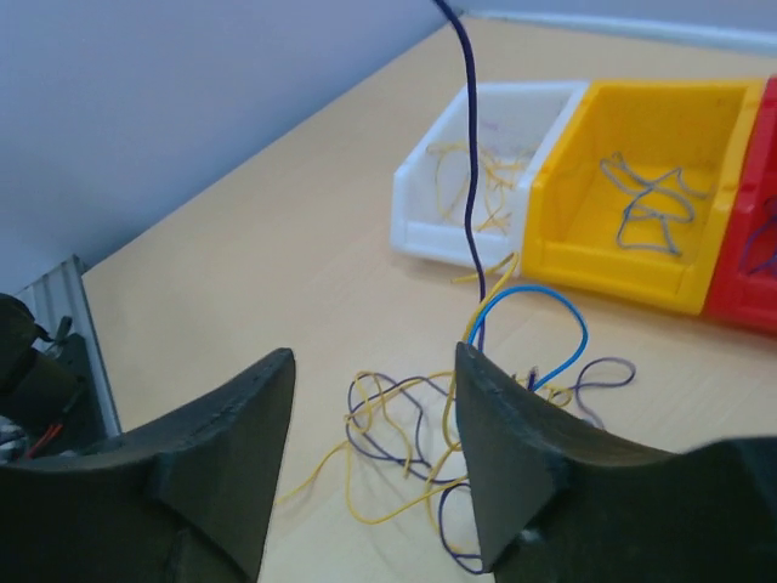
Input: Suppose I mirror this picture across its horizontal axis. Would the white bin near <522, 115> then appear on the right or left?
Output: right
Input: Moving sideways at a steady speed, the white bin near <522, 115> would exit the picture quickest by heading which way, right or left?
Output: right
